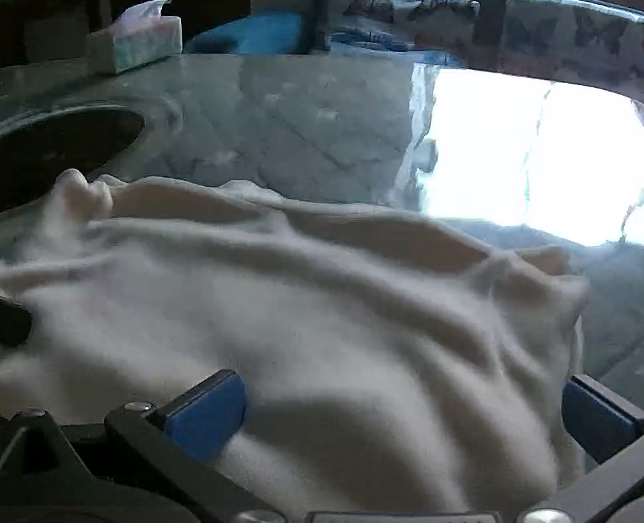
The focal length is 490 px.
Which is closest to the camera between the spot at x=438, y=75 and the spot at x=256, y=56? The spot at x=438, y=75 is in front.
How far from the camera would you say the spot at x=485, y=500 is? Close to 11.7 centimetres.
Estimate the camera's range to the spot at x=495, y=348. The camera is 16.3 centimetres from the spot at x=495, y=348.
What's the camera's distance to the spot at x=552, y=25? It's 150.7 centimetres away.
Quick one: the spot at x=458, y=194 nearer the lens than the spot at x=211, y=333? Nope.
